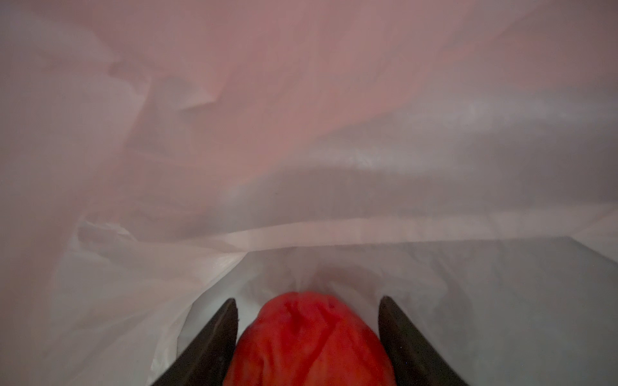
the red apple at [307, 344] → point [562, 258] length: 111 mm
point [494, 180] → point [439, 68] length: 61 mm
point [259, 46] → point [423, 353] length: 189 mm
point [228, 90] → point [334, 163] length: 103 mm
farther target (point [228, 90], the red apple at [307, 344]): point [228, 90]
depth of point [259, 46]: 162 mm
